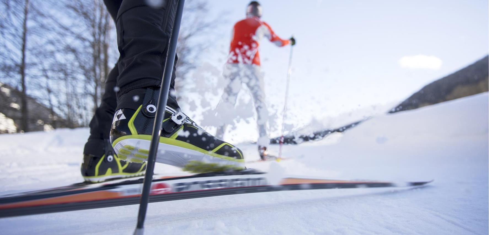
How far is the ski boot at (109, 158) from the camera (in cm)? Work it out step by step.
Opposite edges: (81, 172), (146, 163)
Actual size ≈ 29.1 cm
Size in pixels = sqrt((146 - 81)^2 + (172 - 163)^2) = 66 px
Focal length ≈ 240 px
Depth = focal length * actual size / size in pixels = 240 * 29.1 / 66 = 105.8 cm
